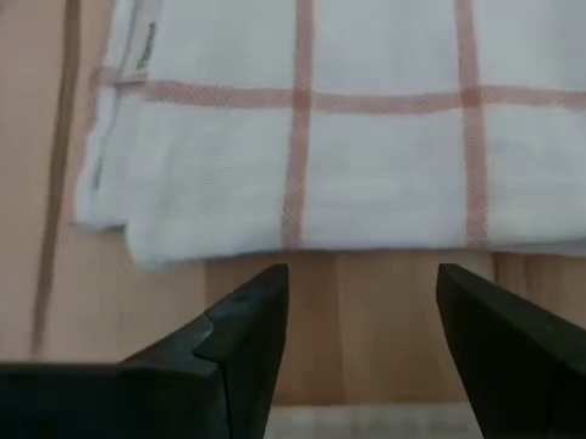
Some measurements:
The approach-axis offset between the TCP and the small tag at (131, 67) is 5.0cm.
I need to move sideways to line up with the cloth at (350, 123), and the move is 0.4cm left.
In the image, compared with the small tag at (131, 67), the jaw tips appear lower.
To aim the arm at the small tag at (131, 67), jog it 7.9cm left and 5.7cm up.
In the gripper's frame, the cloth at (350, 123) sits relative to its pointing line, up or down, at 3.9cm up.
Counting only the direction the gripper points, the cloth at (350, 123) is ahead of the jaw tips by 3.5cm.
